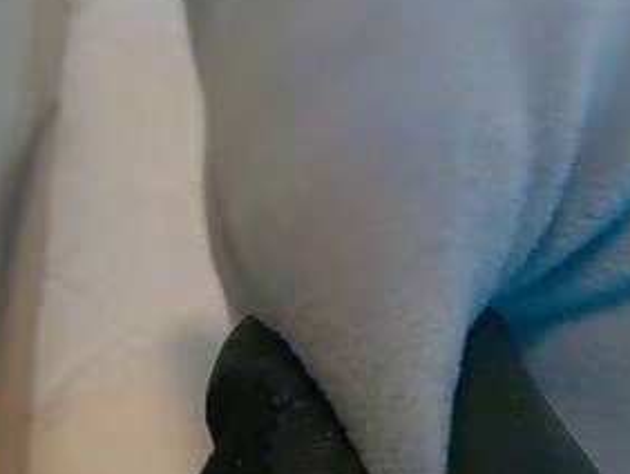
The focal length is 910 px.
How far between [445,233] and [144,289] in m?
0.44

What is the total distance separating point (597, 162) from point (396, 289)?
35mm

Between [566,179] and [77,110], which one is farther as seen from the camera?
[77,110]

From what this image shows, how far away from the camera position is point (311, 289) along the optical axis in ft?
0.25

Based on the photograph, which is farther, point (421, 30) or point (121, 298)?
point (121, 298)

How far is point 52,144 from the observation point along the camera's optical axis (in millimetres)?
650

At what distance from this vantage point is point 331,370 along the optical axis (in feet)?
0.23

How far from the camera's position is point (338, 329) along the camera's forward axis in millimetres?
71

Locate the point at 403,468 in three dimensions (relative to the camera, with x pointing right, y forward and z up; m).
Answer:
(0.006, 0.064, -0.016)

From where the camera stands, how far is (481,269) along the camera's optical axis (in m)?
0.08

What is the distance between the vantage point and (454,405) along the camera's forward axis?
2.65 inches

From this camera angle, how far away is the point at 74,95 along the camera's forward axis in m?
0.72

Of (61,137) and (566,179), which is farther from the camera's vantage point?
(61,137)

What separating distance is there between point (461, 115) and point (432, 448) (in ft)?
0.11

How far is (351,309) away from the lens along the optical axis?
71mm

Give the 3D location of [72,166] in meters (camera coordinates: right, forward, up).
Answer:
(-0.166, 0.622, 0.047)

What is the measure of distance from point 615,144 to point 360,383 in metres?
0.04
